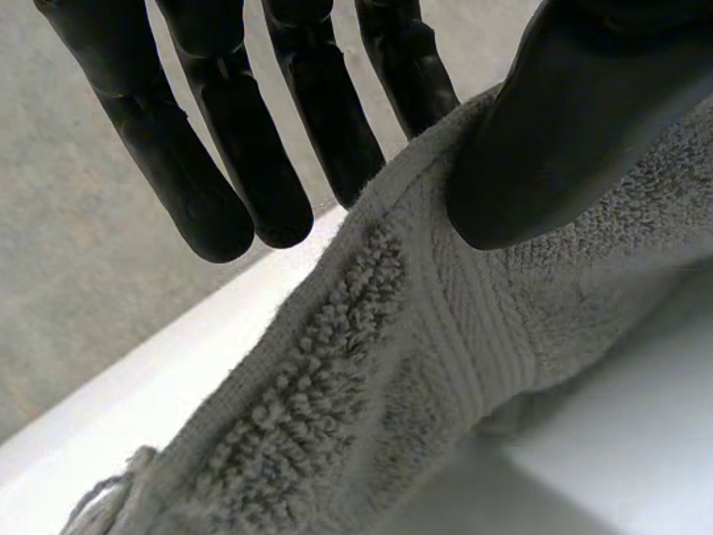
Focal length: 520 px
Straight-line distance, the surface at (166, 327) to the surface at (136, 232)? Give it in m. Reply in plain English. The estimated distance from the surface at (136, 232) to the surface at (166, 327) is 0.121 m.
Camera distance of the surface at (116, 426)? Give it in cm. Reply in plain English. From the viewpoint of this photo, the surface at (116, 426) is 45.3 cm away.
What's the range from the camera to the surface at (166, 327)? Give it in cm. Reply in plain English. The camera is separated from the surface at (166, 327) by 64.1 cm.
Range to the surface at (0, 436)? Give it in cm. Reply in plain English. From the lens, the surface at (0, 436) is about 58.9 cm away.
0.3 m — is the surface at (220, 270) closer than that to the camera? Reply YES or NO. NO
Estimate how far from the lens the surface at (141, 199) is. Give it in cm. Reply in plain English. The distance from the camera to the surface at (141, 199) is 61.6 cm.
